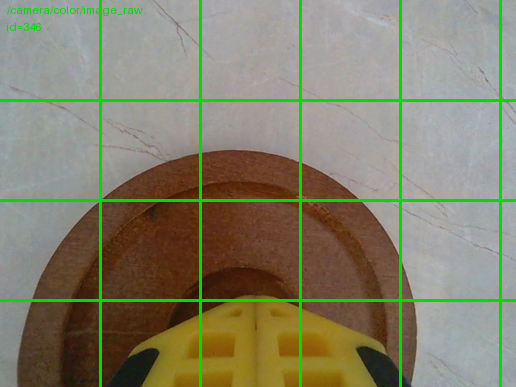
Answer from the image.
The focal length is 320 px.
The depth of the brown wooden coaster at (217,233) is 4 in.
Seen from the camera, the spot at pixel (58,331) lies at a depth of 3 in.
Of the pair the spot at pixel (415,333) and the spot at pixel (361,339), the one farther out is the spot at pixel (415,333).
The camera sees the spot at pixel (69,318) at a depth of 3 in.
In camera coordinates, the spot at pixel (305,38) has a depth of 4 in.
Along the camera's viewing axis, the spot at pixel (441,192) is 5 in out.
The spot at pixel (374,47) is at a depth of 4 in.
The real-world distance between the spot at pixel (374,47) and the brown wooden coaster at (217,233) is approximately 3 in.
